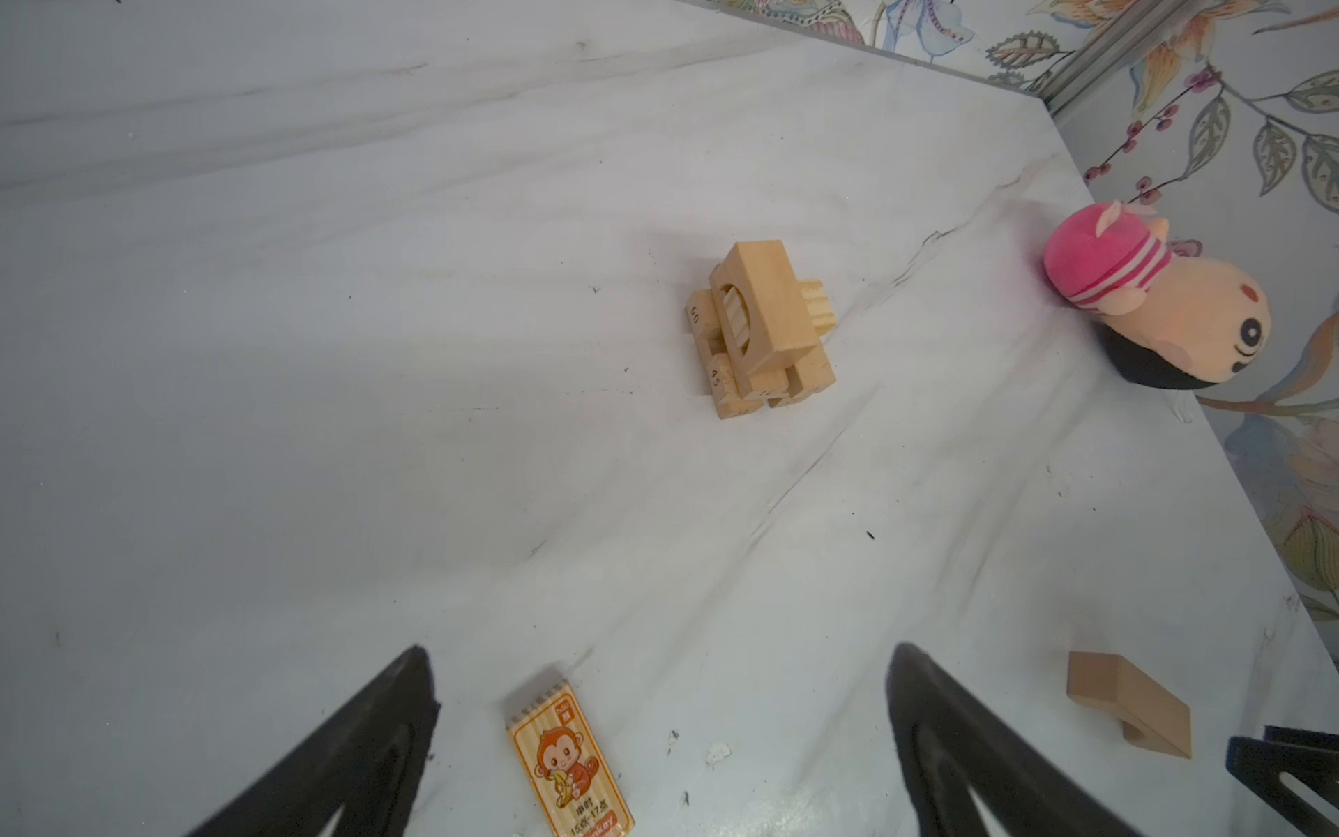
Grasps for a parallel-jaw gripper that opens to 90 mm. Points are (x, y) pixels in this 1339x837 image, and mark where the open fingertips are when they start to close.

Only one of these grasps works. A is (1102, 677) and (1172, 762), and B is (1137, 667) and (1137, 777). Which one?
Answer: B

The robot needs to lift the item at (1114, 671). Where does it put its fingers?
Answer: [[1108, 649], [1114, 753]]

